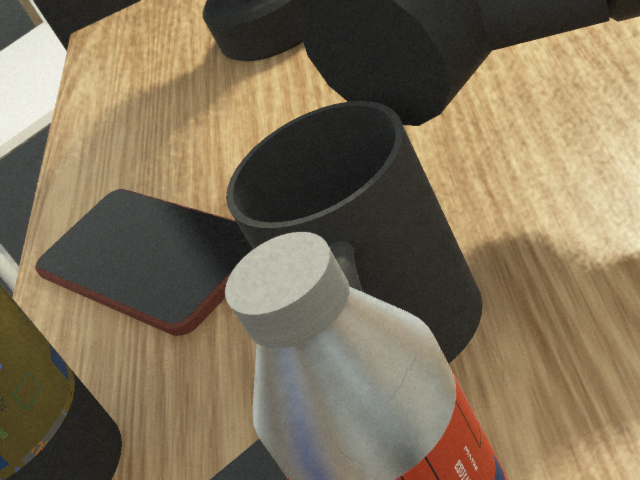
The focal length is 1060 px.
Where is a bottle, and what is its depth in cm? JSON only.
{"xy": [349, 376], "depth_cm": 27.5}
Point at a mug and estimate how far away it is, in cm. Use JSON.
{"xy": [367, 223], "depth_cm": 38.5}
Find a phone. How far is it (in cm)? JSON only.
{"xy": [148, 259], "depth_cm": 57.0}
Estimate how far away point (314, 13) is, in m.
0.417
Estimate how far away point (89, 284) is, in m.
0.576
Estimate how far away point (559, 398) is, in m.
0.394
